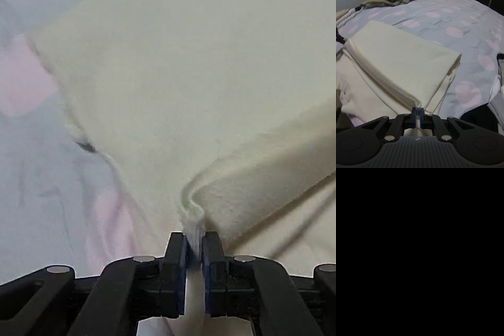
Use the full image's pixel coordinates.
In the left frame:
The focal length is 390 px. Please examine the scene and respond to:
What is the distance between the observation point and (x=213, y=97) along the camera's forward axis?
213mm

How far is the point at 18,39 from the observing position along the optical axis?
27.9cm

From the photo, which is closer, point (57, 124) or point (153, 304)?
point (153, 304)

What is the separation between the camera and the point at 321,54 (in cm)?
21.5

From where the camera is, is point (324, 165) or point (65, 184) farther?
point (65, 184)

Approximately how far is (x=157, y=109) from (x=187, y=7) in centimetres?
8.2

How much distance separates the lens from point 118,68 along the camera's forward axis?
0.238 m

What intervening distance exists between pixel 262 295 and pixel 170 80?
0.536 feet

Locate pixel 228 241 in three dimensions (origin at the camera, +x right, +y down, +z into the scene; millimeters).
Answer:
(27, 33, 173)

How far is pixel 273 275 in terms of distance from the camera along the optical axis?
96 mm

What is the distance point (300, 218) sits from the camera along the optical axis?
0.589 ft

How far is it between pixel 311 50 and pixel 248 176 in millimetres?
101

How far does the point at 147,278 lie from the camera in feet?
0.354

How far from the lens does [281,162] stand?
17.0 cm

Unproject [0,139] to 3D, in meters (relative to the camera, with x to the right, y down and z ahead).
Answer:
(-0.114, -0.018, 0.251)

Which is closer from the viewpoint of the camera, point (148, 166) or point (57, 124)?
point (148, 166)

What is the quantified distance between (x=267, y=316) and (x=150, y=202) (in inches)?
4.75

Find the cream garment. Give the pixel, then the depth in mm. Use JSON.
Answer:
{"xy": [275, 50], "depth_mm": 222}
